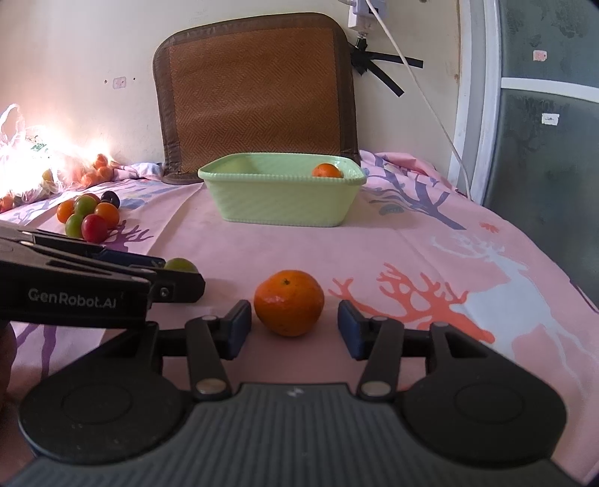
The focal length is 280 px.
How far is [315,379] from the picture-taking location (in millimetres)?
123

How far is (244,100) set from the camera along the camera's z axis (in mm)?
473

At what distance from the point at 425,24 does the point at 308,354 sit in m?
0.659

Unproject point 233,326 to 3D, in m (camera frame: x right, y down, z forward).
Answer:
(-0.022, 0.032, 0.099)

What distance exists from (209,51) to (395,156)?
422 mm

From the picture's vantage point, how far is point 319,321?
0.523 feet

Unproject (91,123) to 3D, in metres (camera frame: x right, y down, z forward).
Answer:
(-0.452, -0.264, 0.469)

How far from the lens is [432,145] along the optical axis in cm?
54.3

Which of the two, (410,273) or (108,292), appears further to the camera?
(410,273)

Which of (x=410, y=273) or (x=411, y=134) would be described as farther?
(x=411, y=134)

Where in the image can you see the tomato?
(182, 265)

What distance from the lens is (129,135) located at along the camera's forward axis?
1.625 ft

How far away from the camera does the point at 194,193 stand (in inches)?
14.54

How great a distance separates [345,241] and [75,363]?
0.229 m

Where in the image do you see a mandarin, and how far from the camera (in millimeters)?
(288, 304), 125 millimeters

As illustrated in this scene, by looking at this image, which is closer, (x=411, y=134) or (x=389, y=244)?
(x=389, y=244)

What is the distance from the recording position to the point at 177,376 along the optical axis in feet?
0.368

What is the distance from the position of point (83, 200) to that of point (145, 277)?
223 mm

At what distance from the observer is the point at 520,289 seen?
7.16 inches
